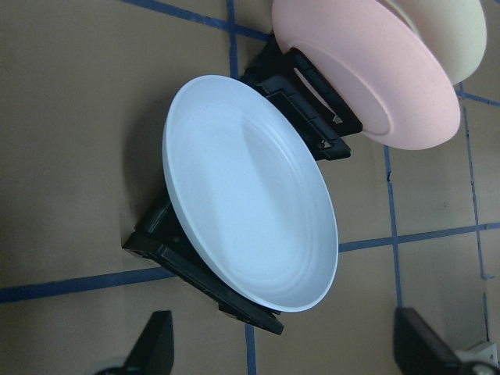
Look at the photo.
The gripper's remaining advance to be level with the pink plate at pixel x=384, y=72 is 12 centimetres.
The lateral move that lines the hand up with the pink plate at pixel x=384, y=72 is 8 centimetres right.
